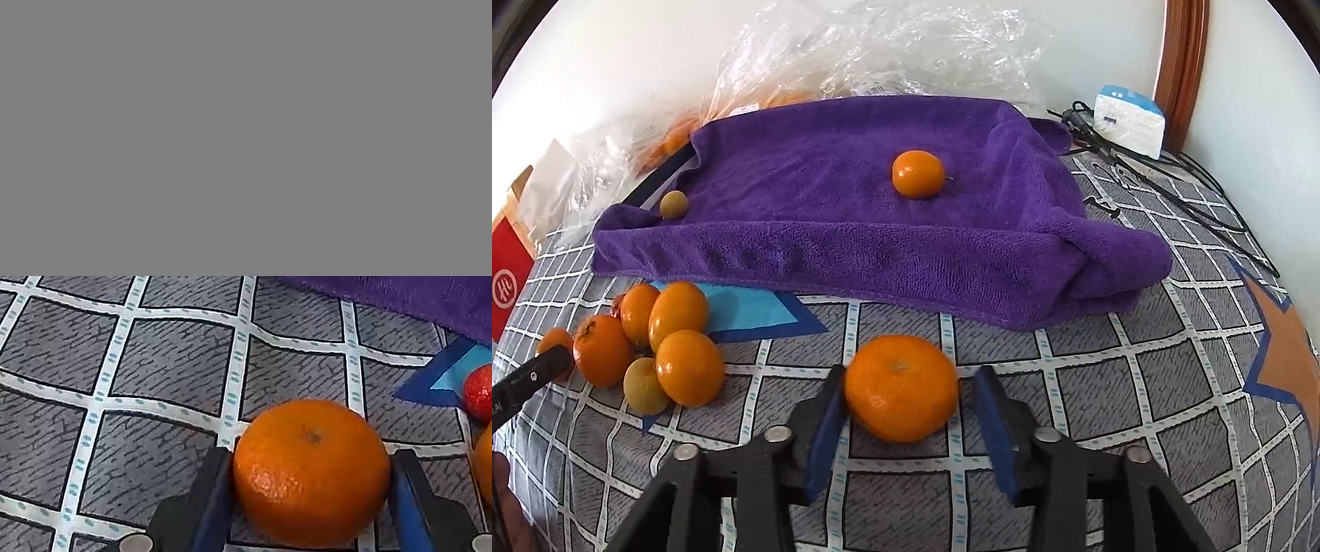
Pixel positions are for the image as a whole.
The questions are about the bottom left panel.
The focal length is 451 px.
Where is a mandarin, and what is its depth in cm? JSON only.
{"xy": [312, 472], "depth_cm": 10.1}
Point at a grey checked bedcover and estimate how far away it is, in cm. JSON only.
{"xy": [27, 351], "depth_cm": 12.8}
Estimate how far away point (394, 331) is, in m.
0.180
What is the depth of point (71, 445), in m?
0.114
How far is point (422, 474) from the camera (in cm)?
10.2
